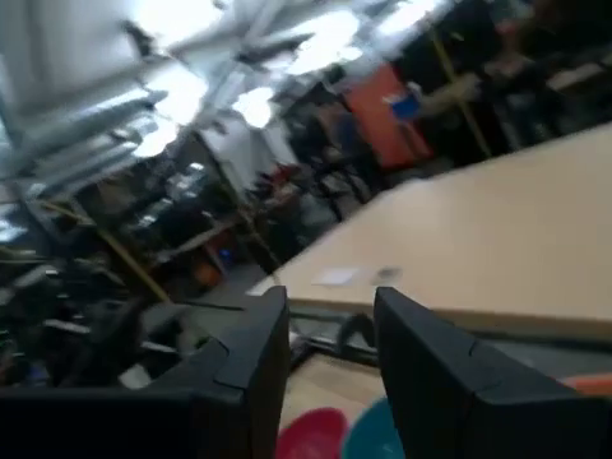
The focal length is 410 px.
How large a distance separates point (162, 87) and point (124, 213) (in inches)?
65.16

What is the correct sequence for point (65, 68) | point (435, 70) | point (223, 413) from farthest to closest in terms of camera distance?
point (65, 68)
point (435, 70)
point (223, 413)

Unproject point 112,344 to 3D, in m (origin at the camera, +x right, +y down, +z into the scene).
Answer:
(-0.253, 0.151, 0.533)

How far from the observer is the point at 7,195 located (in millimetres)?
4188

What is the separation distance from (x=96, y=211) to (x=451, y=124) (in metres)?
4.272

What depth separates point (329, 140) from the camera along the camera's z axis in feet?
14.586

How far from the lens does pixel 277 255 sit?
4.700 meters

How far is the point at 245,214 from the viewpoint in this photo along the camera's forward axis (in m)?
5.166

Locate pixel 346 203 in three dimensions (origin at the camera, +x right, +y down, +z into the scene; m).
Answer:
(0.431, -0.283, 4.541)

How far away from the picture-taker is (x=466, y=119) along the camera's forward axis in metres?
2.474

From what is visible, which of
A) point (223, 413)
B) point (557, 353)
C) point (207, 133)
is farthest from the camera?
point (207, 133)

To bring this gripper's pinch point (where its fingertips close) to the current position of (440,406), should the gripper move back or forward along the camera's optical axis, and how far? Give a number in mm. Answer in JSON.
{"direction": "back", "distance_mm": 36}

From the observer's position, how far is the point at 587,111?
81.13 inches

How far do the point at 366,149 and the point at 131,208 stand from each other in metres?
3.010

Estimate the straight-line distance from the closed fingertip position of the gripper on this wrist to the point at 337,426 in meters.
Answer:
0.487

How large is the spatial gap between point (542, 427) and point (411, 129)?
367.1 cm

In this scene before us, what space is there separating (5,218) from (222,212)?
2.341m

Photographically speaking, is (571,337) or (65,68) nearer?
(571,337)

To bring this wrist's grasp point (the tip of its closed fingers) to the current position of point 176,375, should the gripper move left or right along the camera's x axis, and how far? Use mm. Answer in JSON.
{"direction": "left", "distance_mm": 27}

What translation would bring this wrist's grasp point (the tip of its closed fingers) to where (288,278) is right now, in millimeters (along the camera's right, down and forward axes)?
(-65, 140, 1245)

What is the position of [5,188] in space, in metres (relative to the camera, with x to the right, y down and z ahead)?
(-3.119, -0.430, 4.194)

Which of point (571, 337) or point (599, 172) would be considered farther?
point (599, 172)

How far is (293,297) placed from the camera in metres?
1.143

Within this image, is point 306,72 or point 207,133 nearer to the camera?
point 306,72

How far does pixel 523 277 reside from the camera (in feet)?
1.996

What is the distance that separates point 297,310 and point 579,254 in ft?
2.311

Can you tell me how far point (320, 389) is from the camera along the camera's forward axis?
2.291 ft
